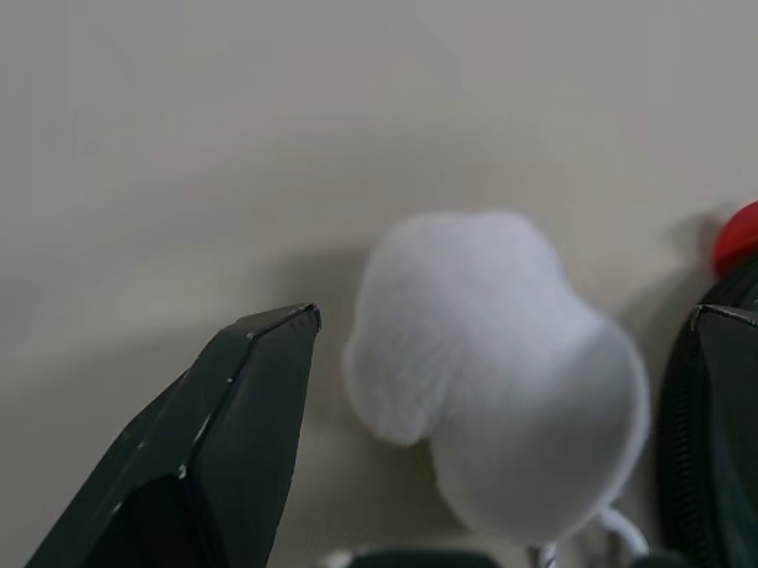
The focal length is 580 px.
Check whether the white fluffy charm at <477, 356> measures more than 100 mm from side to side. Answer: No
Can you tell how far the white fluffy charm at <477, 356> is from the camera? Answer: Approximately 10 cm
